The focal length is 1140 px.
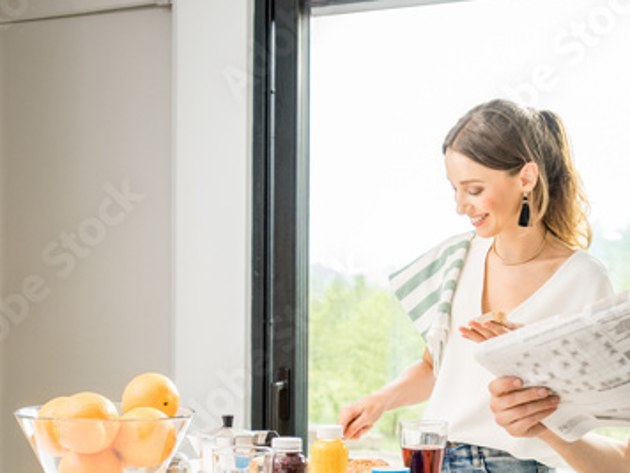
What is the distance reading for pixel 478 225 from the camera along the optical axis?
238 centimetres

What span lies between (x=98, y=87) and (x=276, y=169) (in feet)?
3.04

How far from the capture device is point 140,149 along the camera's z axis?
415 centimetres

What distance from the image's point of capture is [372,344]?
354 cm

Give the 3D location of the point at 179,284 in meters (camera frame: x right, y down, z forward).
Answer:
(-0.43, 0.16, 3.73)

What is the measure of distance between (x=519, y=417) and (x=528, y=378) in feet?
0.35

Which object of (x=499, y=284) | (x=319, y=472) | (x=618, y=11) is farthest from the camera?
(x=618, y=11)

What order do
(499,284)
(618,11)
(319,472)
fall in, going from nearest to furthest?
(319,472) < (499,284) < (618,11)

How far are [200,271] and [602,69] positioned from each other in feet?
4.59

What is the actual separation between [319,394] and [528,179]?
145 centimetres

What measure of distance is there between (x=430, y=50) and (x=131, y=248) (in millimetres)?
1332

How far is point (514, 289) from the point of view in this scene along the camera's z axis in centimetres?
228

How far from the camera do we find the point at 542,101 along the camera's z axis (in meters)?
3.29

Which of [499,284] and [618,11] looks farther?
[618,11]

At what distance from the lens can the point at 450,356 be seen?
7.50 ft

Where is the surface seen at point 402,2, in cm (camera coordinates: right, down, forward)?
(27, -71, 356)

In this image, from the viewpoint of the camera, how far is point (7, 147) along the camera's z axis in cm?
445

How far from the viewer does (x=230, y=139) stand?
369 centimetres

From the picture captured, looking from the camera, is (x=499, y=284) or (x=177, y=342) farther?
(x=177, y=342)

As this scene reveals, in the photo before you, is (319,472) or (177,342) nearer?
(319,472)

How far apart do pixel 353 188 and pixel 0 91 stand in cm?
159

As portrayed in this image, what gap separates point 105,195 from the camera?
422 cm

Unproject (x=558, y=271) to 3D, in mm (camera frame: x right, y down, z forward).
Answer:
(483, 70, 2229)
